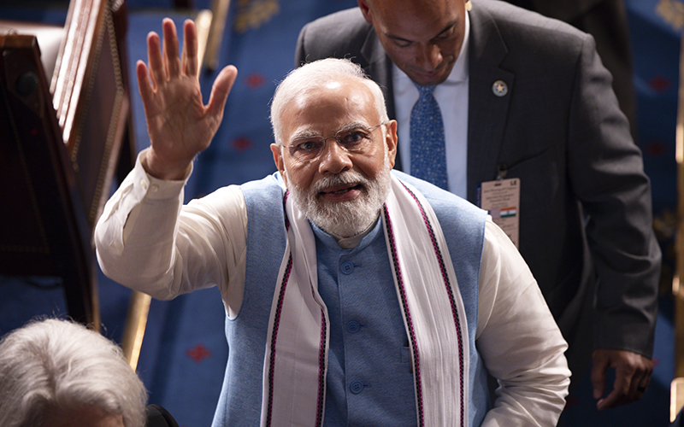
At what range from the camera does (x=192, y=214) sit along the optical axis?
327 centimetres

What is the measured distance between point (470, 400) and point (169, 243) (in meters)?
0.88

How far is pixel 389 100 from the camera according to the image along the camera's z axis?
14.1 feet

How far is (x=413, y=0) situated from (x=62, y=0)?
17.3 ft

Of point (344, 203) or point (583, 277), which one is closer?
point (344, 203)

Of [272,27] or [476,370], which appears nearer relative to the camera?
[476,370]

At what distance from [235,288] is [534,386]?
28.3 inches

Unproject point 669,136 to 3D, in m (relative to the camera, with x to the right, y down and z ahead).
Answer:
(1.60, -0.38, 7.30)

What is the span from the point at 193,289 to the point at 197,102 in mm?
570

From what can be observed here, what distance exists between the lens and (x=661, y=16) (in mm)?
8250

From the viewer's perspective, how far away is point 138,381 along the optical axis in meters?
2.98

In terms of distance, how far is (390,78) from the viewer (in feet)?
14.1

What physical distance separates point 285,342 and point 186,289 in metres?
0.26

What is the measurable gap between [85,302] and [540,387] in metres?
2.34

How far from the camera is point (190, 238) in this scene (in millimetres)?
3172

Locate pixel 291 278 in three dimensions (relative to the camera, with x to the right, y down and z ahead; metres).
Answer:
(-0.11, 0.14, 3.25)

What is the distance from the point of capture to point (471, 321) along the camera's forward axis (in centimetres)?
327

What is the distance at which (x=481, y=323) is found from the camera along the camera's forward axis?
3.34 metres

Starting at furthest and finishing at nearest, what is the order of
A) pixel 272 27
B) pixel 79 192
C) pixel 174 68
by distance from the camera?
pixel 272 27
pixel 79 192
pixel 174 68

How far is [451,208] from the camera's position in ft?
11.1

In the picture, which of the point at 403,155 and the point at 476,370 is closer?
the point at 476,370

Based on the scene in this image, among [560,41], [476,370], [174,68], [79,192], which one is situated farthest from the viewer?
[79,192]

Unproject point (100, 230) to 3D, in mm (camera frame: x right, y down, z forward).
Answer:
(-492, 34, 3035)
